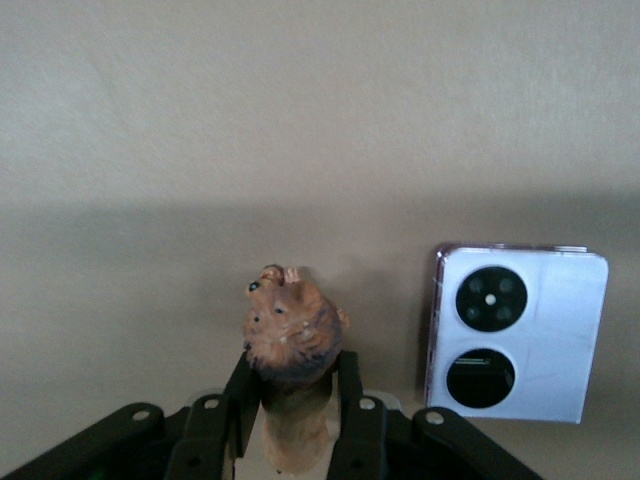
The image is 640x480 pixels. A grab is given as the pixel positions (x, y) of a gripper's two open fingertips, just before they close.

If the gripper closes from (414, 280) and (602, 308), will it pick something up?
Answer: Yes

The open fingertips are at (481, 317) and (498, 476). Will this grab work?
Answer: No

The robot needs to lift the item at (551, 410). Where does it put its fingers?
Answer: [[410, 321], [599, 334]]

